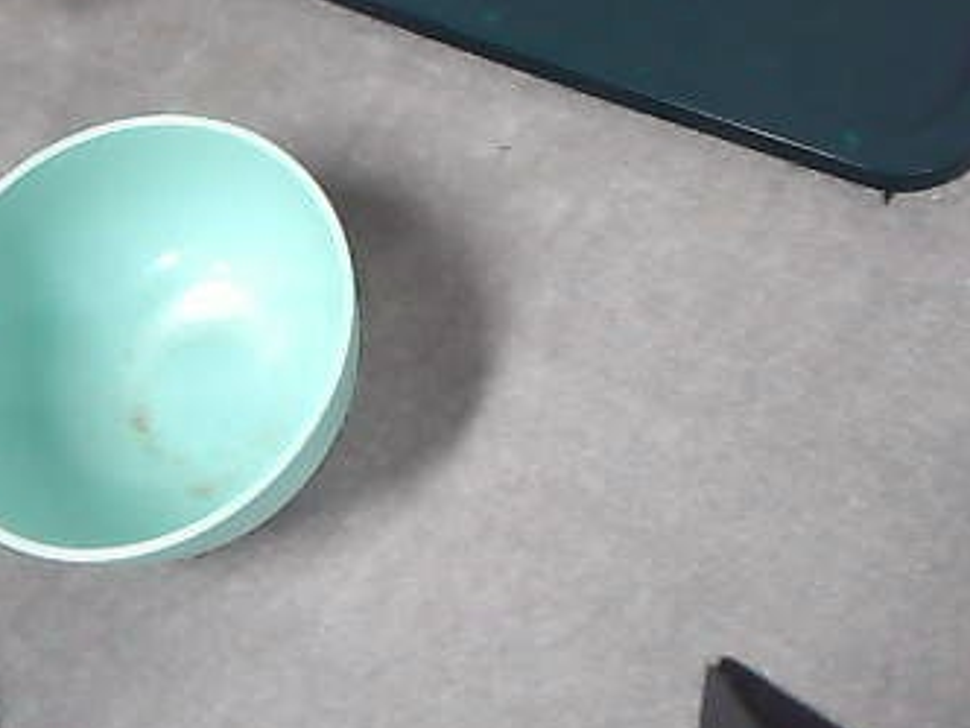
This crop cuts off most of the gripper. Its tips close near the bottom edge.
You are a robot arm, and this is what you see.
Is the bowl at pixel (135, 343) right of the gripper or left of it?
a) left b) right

a)

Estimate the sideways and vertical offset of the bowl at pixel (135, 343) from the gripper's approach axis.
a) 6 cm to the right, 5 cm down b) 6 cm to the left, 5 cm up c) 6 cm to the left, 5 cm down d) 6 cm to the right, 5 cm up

c)

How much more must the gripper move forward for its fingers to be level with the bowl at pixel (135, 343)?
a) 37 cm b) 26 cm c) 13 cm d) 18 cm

b)

